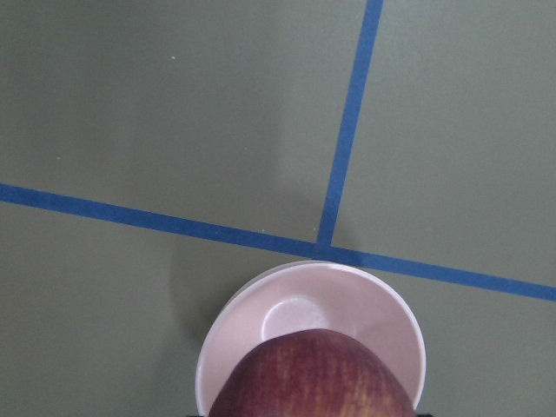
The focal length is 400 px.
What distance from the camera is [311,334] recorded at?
0.160 metres

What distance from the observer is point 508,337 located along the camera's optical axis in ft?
0.908

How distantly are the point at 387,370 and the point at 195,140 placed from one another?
0.157 m

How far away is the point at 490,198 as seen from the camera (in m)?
0.261

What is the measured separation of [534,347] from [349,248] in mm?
155

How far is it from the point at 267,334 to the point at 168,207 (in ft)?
0.319

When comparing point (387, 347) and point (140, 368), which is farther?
point (140, 368)

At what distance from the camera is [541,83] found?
25.4 cm

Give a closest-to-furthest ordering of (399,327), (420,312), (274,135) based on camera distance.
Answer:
(399,327) → (274,135) → (420,312)

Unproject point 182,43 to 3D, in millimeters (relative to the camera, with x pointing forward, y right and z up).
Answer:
(225, -53, 93)

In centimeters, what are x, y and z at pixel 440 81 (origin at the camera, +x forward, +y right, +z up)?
(24.6, 9.9, 7.9)

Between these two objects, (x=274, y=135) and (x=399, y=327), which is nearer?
(x=399, y=327)

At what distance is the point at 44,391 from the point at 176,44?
220 mm

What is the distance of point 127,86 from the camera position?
0.736ft

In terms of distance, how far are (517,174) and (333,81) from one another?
135 mm

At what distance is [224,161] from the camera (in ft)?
0.776

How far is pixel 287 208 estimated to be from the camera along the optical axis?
24.5cm

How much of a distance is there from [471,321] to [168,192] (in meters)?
0.215

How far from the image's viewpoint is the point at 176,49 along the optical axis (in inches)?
8.85

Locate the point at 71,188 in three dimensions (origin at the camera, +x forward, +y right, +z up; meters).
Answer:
(0.229, -0.117, 0.012)

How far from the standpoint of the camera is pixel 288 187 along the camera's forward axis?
24.3 cm

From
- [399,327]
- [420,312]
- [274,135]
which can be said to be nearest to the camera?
[399,327]

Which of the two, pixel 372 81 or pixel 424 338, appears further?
pixel 424 338
